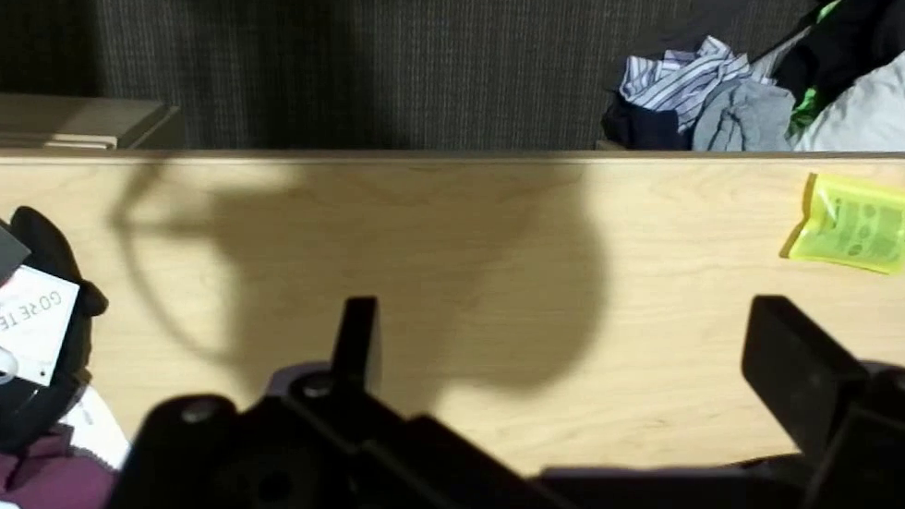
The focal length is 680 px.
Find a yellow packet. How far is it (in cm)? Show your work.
Location: (861, 223)
Opposite edges: (849, 266), (867, 180)
Size in the image = √((867 − 849)² + (266 − 180)²) = 88 px
Actual size ≈ 6.1 cm
Depth = focal length × actual size ÷ size in the image = 680 × 6.1 ÷ 88 = 47.1 cm
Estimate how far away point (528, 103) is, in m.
1.211
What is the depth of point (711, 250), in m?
0.468
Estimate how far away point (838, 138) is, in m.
1.073
